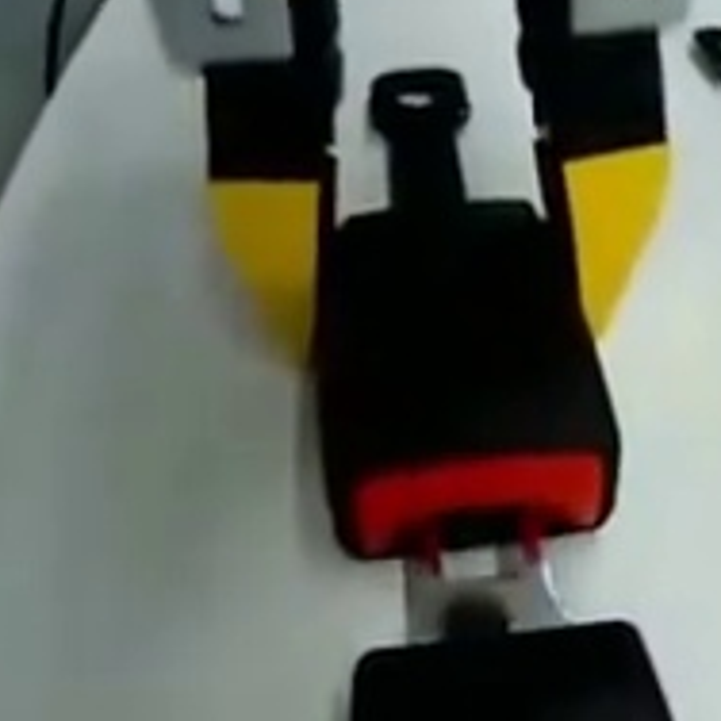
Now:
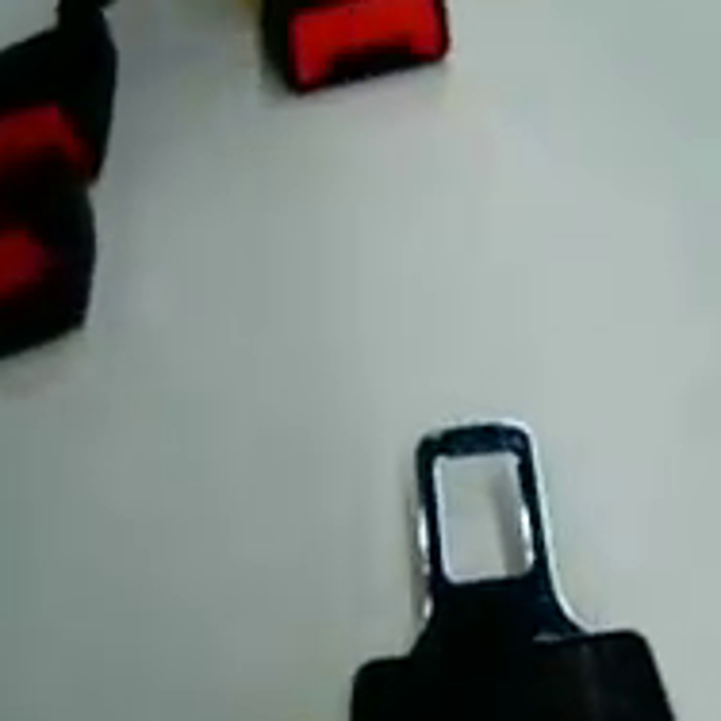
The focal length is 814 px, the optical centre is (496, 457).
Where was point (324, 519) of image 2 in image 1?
out of view
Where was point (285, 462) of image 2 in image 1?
out of view
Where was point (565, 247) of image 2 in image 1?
out of view
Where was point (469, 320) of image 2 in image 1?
out of view
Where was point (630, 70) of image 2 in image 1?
out of view
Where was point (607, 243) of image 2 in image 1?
out of view
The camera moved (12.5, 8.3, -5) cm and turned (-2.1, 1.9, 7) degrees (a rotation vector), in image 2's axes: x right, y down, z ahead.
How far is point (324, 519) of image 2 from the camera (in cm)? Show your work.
In image 1: out of view, so can't triangulate
Estimated depth ≈ 15.7 cm
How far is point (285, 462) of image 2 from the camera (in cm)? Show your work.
In image 1: out of view, so can't triangulate
Estimated depth ≈ 16.3 cm
